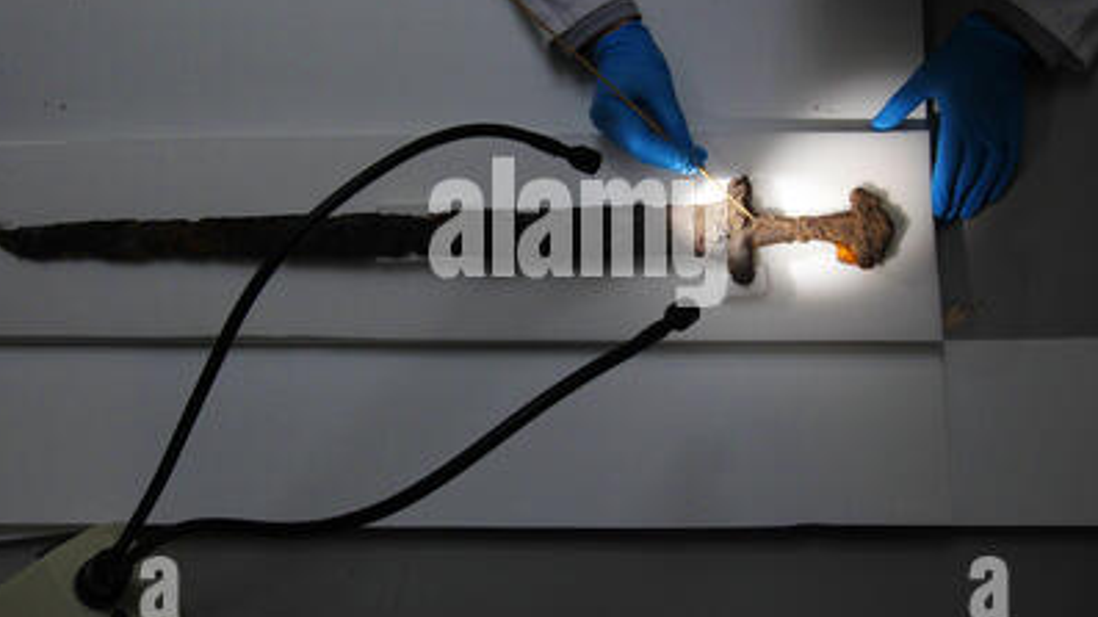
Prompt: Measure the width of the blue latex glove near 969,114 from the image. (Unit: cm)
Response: I'd put it at 12.0cm.

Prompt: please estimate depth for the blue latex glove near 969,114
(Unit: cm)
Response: Close to 95.4cm.

